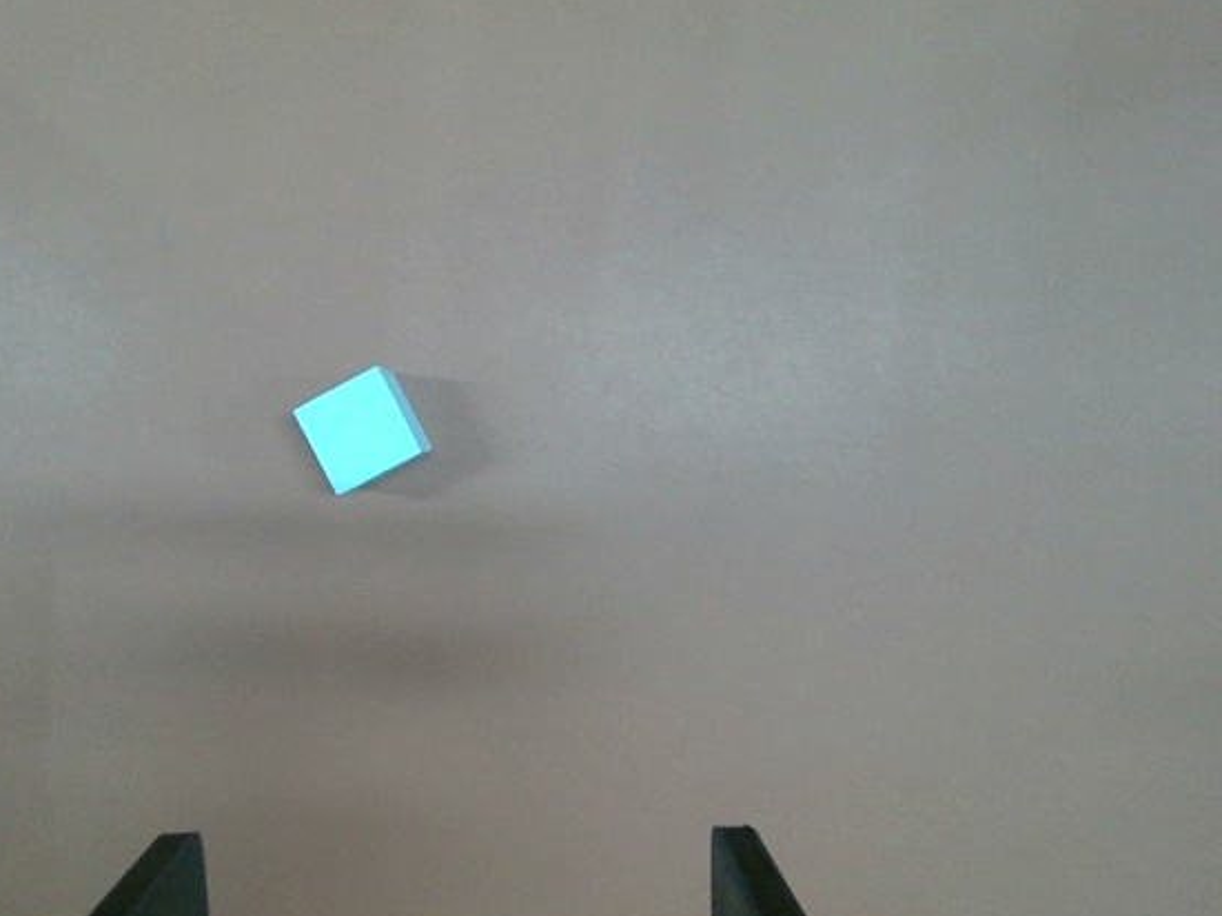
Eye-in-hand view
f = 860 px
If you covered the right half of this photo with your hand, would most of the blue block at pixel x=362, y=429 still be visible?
yes
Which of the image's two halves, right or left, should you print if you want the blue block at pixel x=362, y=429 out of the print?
right
